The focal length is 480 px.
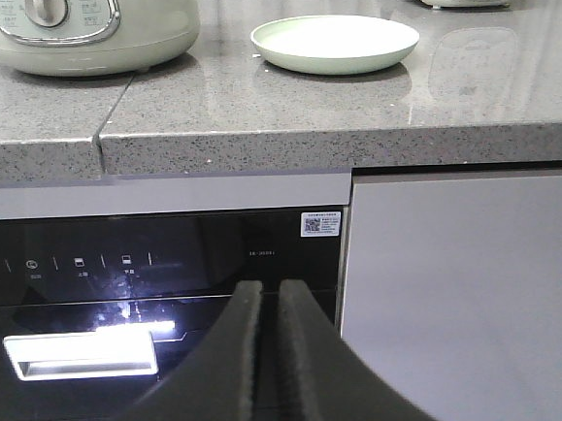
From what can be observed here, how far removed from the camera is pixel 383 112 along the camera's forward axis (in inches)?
17.39

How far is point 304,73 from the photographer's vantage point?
1.773ft

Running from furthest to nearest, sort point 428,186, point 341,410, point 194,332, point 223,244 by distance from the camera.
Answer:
point 194,332, point 223,244, point 428,186, point 341,410

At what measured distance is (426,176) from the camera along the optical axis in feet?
1.493

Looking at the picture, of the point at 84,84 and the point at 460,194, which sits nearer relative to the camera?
the point at 460,194

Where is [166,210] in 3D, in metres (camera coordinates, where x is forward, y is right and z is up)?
(0.471, -0.112, 0.000)

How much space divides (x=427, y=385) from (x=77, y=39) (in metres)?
0.574

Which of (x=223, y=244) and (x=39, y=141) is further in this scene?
(x=223, y=244)

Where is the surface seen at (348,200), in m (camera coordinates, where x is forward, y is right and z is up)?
(0.470, 0.066, 0.010)

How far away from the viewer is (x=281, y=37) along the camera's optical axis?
622 mm

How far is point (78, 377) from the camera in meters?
0.603

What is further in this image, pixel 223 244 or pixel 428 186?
pixel 223 244

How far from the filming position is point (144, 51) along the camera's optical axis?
0.502 meters

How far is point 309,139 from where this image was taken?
416 mm

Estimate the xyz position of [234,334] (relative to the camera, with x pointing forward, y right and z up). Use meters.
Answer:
(0.089, -0.008, -0.022)

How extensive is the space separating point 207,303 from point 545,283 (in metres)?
0.372

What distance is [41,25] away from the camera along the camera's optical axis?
45.6 centimetres

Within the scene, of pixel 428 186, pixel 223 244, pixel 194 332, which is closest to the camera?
pixel 428 186

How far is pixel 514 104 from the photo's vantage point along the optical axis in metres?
0.453

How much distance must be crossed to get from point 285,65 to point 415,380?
0.422 m

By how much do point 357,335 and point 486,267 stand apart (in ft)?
0.533

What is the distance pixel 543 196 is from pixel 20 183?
485mm

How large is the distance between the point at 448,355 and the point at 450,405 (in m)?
0.105
